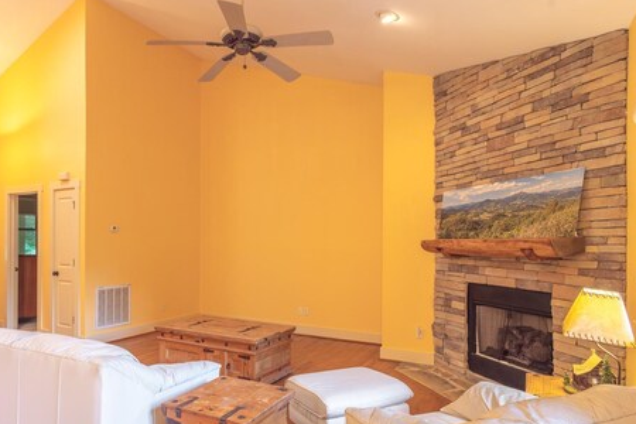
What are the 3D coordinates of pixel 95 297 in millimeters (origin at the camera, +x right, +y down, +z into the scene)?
(-2769, 1062, 4944)

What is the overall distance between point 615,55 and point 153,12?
467 cm

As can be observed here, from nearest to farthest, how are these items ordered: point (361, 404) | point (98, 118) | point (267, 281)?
point (361, 404), point (98, 118), point (267, 281)

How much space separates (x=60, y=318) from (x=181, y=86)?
374 cm

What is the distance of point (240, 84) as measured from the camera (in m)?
6.56

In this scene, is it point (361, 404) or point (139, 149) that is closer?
point (361, 404)

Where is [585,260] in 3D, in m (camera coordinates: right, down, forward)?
(1.87, 0.36, 3.17)

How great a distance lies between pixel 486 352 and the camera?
4.06 metres

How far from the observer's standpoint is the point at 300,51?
195 inches

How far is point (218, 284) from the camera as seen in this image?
6.55 m

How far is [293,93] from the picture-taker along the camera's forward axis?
619cm

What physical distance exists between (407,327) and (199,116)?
15.0 feet

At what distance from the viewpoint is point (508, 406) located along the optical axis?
4.48 ft

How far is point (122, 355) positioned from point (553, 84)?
358 cm

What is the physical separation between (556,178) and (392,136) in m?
1.88

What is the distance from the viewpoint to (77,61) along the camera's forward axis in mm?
5059

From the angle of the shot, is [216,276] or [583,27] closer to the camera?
[583,27]

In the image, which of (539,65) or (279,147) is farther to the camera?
(279,147)

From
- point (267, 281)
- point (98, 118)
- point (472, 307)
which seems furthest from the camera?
point (267, 281)

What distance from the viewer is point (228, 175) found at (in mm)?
6600

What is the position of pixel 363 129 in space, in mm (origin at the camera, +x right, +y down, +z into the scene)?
(581, -1074, 5790)

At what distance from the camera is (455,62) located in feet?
14.0

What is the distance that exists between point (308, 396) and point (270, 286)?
11.6 ft
